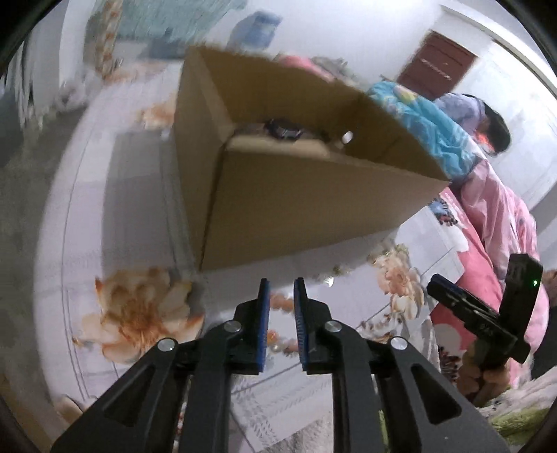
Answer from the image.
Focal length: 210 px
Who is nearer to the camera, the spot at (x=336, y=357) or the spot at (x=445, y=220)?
The spot at (x=336, y=357).

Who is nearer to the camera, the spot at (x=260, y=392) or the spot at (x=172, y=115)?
The spot at (x=260, y=392).

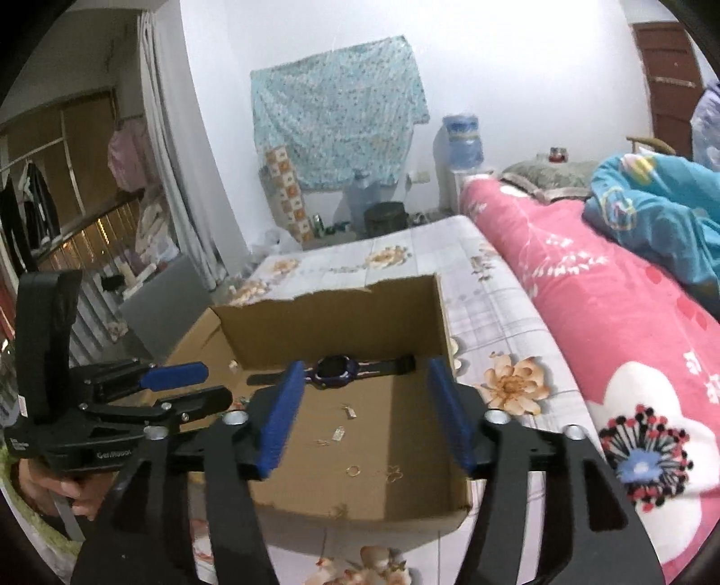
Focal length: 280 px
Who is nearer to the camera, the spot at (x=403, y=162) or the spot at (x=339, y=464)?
The spot at (x=339, y=464).

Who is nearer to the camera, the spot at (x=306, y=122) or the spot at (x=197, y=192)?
The spot at (x=197, y=192).

